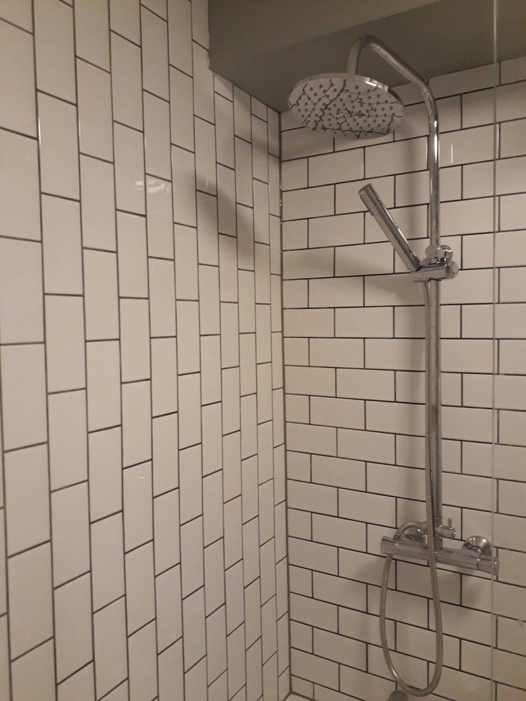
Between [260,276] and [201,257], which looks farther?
[260,276]

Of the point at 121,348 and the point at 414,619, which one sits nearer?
the point at 121,348

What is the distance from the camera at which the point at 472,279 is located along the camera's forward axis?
4.11ft

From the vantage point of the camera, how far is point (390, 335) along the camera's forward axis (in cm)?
136

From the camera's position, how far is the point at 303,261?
1.47 m

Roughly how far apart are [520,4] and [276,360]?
0.92 meters

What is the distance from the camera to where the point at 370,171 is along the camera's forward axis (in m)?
1.37

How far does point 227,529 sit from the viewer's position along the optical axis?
1278 millimetres

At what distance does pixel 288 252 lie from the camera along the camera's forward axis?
1.50 meters

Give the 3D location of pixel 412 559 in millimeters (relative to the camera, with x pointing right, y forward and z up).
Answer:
(368, 1354, -517)

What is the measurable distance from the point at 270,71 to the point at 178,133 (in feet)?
0.96

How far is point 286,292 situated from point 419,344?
39cm

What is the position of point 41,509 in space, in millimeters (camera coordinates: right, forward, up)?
(-339, 839, -244)

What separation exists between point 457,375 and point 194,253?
0.67 metres

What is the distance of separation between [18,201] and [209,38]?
66 centimetres

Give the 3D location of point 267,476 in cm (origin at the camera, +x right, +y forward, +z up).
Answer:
(1, 144, -33)

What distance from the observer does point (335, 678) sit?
1483 millimetres

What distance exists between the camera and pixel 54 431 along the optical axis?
33.8 inches

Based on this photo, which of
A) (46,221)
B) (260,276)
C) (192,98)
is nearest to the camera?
(46,221)

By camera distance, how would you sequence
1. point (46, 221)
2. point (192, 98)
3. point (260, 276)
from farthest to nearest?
1. point (260, 276)
2. point (192, 98)
3. point (46, 221)

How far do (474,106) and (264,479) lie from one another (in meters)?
1.02

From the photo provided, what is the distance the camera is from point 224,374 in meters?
1.26

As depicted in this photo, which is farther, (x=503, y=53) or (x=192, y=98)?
(x=192, y=98)
